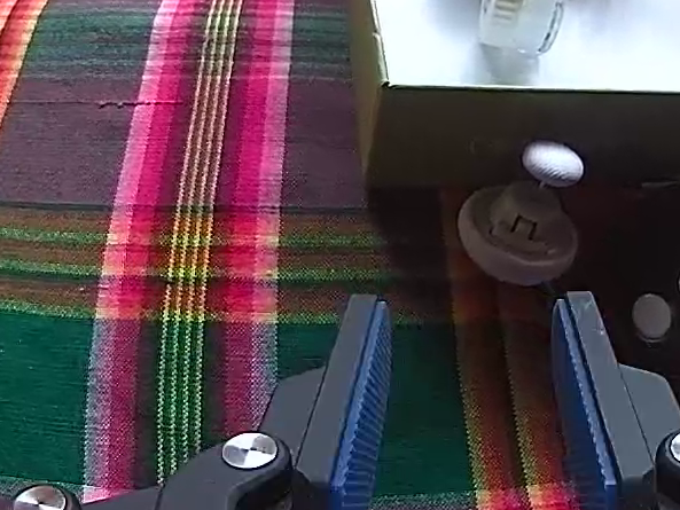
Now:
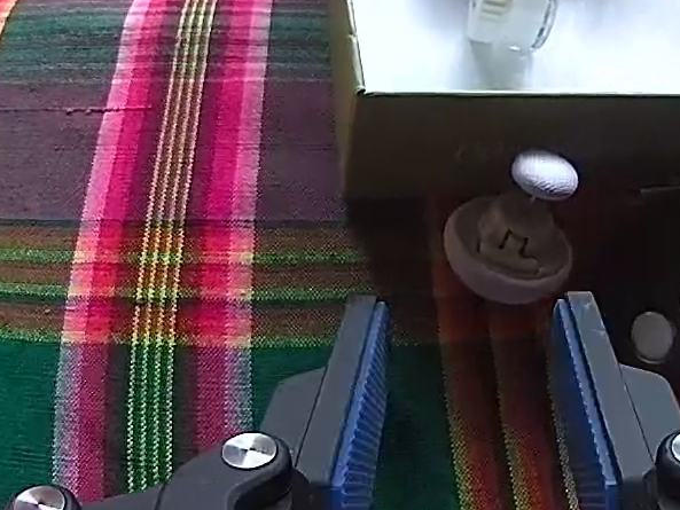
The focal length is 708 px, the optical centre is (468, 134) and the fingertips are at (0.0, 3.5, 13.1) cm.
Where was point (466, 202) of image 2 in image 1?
[479, 189]
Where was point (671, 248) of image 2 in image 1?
[669, 237]
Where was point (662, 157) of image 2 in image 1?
[662, 151]
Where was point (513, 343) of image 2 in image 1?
[521, 323]
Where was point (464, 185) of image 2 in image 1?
[478, 174]
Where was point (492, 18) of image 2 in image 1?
[502, 23]
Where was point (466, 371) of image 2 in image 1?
[479, 347]
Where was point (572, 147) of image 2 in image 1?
[579, 139]
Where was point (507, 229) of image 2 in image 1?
[517, 214]
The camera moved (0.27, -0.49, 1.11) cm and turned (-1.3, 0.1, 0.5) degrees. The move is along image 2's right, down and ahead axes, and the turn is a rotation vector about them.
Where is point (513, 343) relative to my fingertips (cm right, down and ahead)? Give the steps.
In image 1: (521, 323)
Lens distortion: small
With the camera's turn undone = (521, 323) rotated by (1.3, -0.1, -0.5) degrees = (521, 305)
Shift in y = 305 - 343 = -38 px
Pixels from centre = 305 - 134 = 171 px
Depth = (focal length * move down - pixels from centre * move ahead) / shift = (708 * (-0.49) - 171 * 1.11) / (-38) = (-346.92 - 189.81) / (-38) = -536.73 / (-38) = 14.1 cm
Right of the camera = (x - centre x) * depth / focal length = (513 - 468) * 14.1 / 708 = 0.9 cm
Down from the camera = (y - centre y) * depth / focal length = (343 - 134) * 14.1 / 708 = 4.2 cm
Offset = (right, down, depth) - fingertips = (0.9, 4.2, 14.1) - (0.0, 3.5, 13.1) = (0.9, 0.7, 1.0) cm
If I closed now, would that point be between the fingertips? maybe
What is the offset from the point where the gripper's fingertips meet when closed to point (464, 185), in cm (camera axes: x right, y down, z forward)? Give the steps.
In image 1: (478, 174)
Lens distortion: small
With the camera's turn undone = (478, 174) rotated by (1.3, -0.1, -0.5) degrees = (477, 158)
Shift in y = 158 - 185 = -27 px
Pixels from centre = 158 - 134 = 24 px
Depth = (focal length * move down - pixels from centre * move ahead) / shift = (708 * (-0.49) - 24 * 1.11) / (-27) = (-346.92 - 26.64) / (-27) = -373.56 / (-27) = 13.8 cm
Right of the camera = (x - centre x) * depth / focal length = (464 - 468) * 13.8 / 708 = -0.1 cm
Down from the camera = (y - centre y) * depth / focal length = (185 - 134) * 13.8 / 708 = 1.0 cm
Offset = (right, down, depth) - fingertips = (-0.1, 1.0, 13.8) - (0.0, 3.5, 13.1) = (-0.1, -2.5, 0.7) cm
If I closed now, would that point be between the fingertips? no
